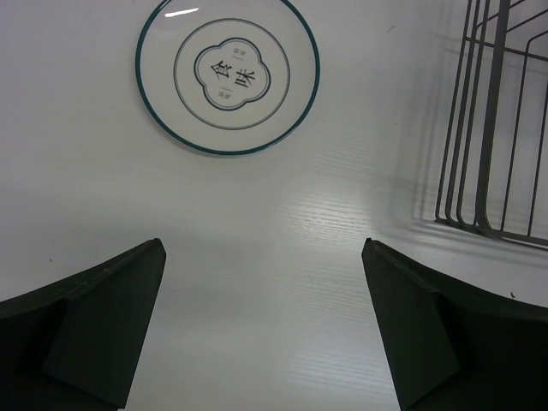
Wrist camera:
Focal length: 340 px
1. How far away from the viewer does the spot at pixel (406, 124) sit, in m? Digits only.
0.357
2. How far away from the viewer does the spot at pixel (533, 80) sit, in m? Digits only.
0.371
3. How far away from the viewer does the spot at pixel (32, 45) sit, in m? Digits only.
0.326
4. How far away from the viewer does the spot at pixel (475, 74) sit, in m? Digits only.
0.366
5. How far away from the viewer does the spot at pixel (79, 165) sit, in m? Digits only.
0.323
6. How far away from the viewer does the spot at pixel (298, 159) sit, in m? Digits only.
0.344
